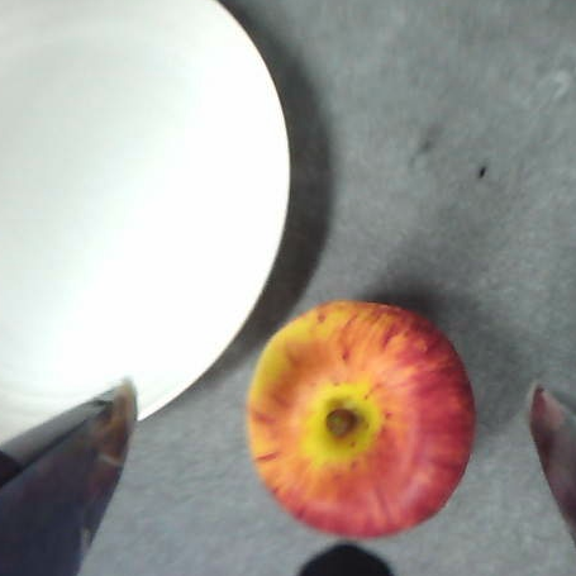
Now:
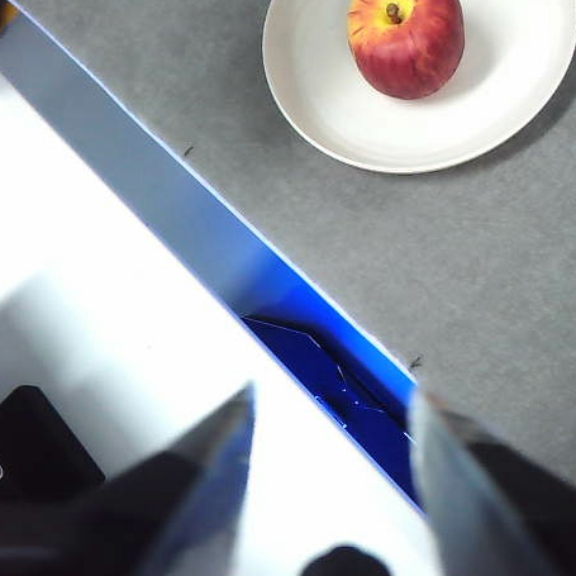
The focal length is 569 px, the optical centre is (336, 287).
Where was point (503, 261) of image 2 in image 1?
[261, 540]
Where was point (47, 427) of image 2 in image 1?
out of view
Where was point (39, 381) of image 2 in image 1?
out of view
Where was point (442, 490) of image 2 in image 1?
on the gripper
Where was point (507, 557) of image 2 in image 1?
on the gripper
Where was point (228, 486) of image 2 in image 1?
on the gripper
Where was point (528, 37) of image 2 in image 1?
[234, 168]
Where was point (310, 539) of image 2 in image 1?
out of view
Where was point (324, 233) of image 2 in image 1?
out of view
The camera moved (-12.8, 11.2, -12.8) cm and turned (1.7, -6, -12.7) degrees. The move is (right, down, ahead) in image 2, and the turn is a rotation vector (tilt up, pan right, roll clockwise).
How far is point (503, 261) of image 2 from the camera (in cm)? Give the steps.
In image 1: (261, 540)
Lens distortion: small
Corrected for the turn = (261, 540) rotated by (-1.7, 6, 12.7) degrees = (264, 541)
Shift in y = 541 - 261 = 280 px
Pixels from centre = 541 - 287 = 254 px
Depth = (focal length × move down - pixels from centre × move ahead) / shift = (569 × 11.2 - 254 × (-12.8)) / 280 = (6372.8 - (-3251.2)) / 280 = 9624 / 280 = 34.4 cm
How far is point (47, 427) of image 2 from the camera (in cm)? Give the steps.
In image 1: out of view, so can't triangulate
Depth by eye ≈ 37.8 cm
